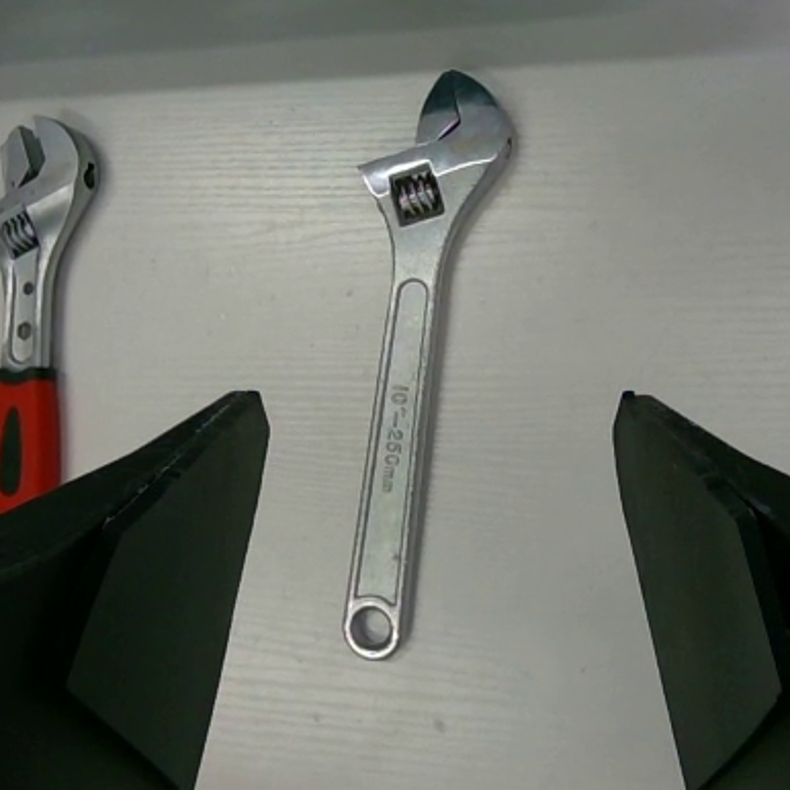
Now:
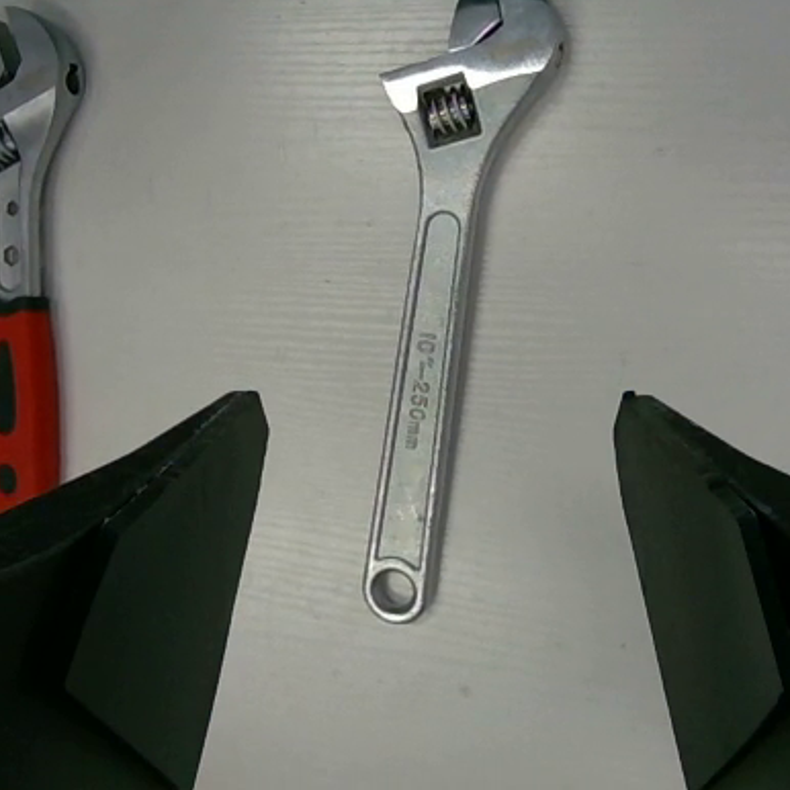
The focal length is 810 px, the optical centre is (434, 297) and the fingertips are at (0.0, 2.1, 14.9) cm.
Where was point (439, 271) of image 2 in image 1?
[410, 330]
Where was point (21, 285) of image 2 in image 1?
[32, 357]
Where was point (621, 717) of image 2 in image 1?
[584, 742]
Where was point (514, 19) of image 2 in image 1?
[470, 119]
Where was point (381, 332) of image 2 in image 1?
[359, 389]
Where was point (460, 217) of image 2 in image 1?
[428, 284]
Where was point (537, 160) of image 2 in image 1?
[492, 235]
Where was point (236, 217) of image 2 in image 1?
[230, 292]
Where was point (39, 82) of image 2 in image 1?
[60, 178]
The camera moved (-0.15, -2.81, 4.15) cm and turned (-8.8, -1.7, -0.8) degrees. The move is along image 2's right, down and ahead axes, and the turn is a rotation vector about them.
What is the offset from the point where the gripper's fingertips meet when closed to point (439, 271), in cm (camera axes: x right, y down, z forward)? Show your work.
Match in image 1: (410, 330)
Lens distortion: small
Without the rotation = (410, 330) rotated by (8.8, 1.7, 0.8) degrees = (434, 205)
Shift in y = 205 - 271 = -66 px
Pixels from centre = 205 - 297 = -92 px
Depth = (focal length · move down - pixels from centre · move ahead) / shift = (810 · (-2.81) - (-92) · 4.15) / (-66) = (-2276.1 - (-381.8)) / (-66) = -1894.3 / (-66) = 28.7 cm
Right of the camera = (x - centre x) · depth / focal length = (439 - 434) · 28.7 / 810 = 0.2 cm
Down from the camera = (y - centre y) · depth / focal length = (271 - 297) · 28.7 / 810 = -0.9 cm
Offset = (right, down, depth) - fingertips = (0.2, -0.9, 28.7) - (0.0, 2.1, 14.9) = (0.2, -3.0, 13.8) cm
Is that point where the fingertips would close? no
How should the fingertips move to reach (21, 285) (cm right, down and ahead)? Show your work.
Match in image 1: (32, 357)
Lens distortion: small
Without the rotation = (32, 357) rotated by (8.8, 1.7, 0.8) degrees = (61, 227)
Shift in y = 227 - 285 = -58 px
Pixels from centre = 227 - 297 = -70 px
Depth = (focal length · move down - pixels from centre · move ahead) / shift = (810 · (-2.81) - (-70) · 4.15) / (-58) = (-2276.1 - (-290.5)) / (-58) = -1985.6 / (-58) = 34.2 cm
Right of the camera ≈ -17.6 cm
Down from the camera ≈ -0.5 cm
Offset = (right, down, depth) - fingertips = (-17.6, -0.5, 34.2) - (0.0, 2.1, 14.9) = (-17.6, -2.6, 19.3) cm
Is that point where the fingertips would close? no
